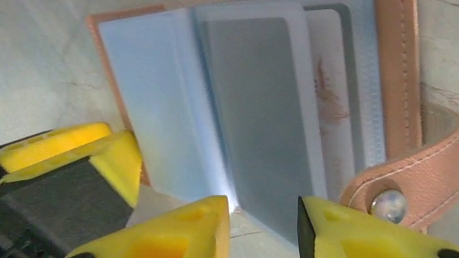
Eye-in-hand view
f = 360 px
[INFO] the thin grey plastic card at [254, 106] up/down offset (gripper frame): Up by 0.6 cm.
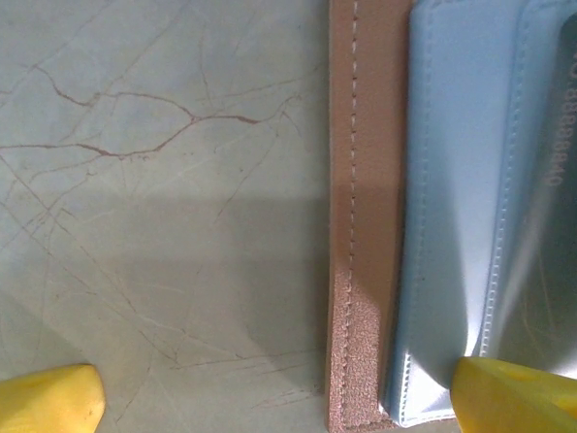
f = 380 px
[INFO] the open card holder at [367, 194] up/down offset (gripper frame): Up by 4.6 cm.
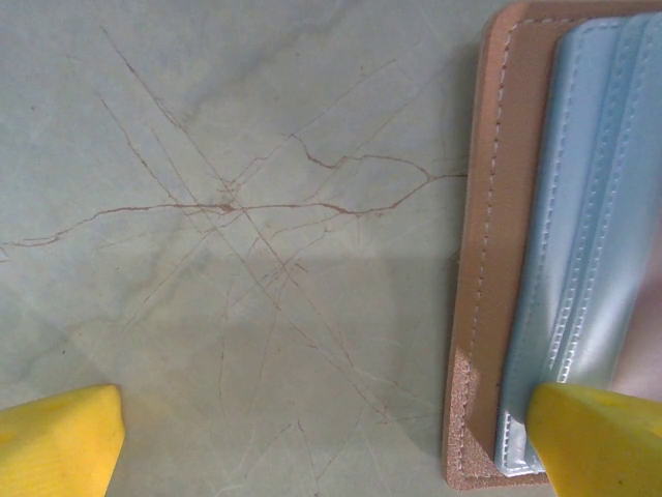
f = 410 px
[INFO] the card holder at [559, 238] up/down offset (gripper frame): Up by 4.1 cm.
